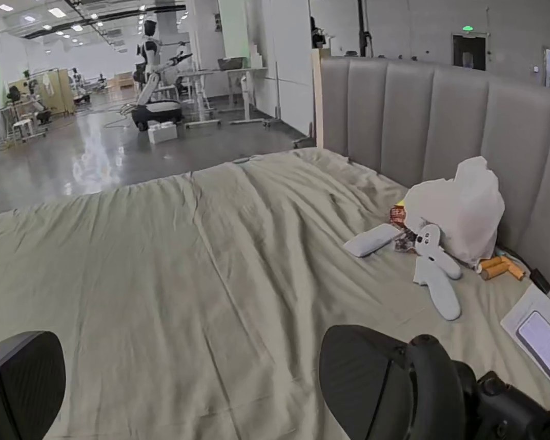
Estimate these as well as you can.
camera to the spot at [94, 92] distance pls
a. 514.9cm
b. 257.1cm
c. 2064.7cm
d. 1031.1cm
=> a
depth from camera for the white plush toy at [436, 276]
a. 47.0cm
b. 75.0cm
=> a
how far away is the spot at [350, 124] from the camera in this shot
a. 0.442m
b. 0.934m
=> b
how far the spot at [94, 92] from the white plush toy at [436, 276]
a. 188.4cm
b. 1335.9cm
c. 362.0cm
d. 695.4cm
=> d
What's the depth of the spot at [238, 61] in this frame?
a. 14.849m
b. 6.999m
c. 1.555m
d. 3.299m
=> d
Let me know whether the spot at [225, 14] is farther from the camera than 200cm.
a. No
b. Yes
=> b
